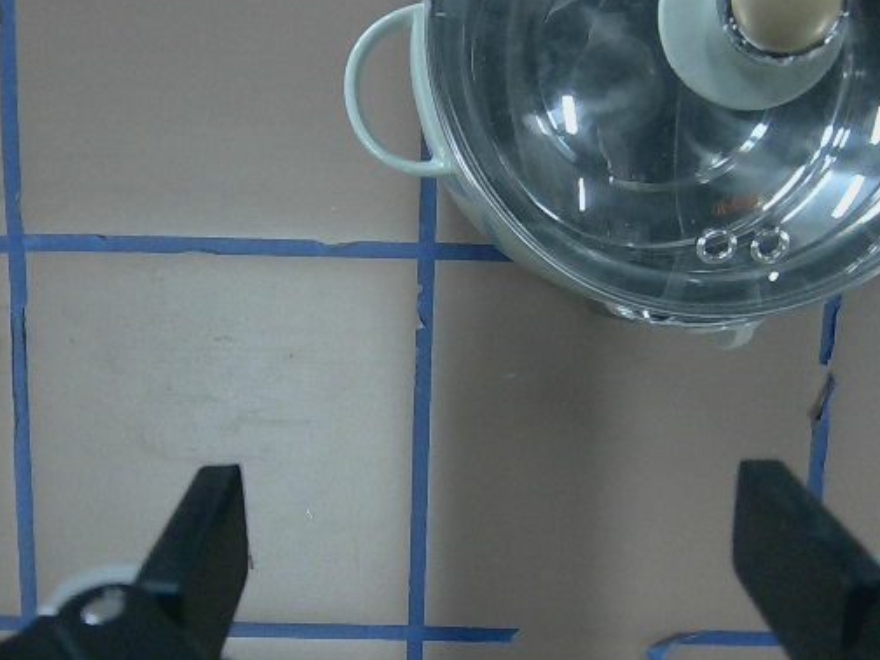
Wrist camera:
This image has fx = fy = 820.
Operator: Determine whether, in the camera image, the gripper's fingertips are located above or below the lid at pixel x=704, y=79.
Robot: In the camera image, the gripper's fingertips are below the lid at pixel x=704, y=79.
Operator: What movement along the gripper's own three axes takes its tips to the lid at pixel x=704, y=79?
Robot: The move is 8.4 centimeters to the right, 8.3 centimeters up and 15.8 centimeters forward.
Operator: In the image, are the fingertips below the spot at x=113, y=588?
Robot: No.
